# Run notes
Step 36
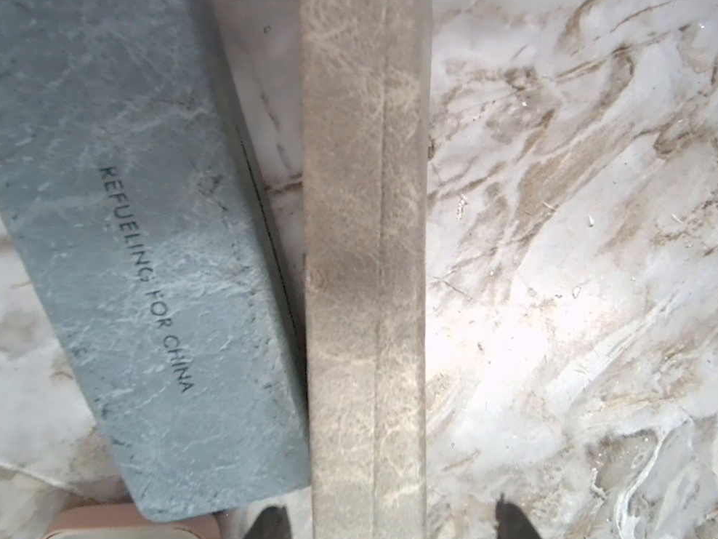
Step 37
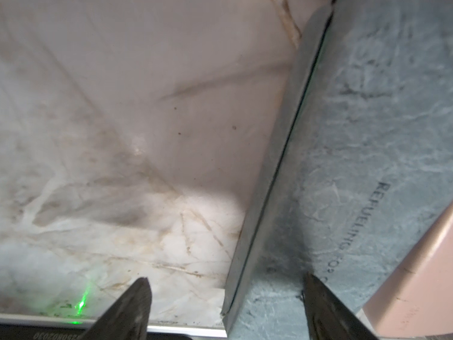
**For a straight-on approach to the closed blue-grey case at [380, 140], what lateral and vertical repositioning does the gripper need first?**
right 4.9 centimetres, up 6.7 centimetres

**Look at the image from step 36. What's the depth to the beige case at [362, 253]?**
about 10.9 centimetres

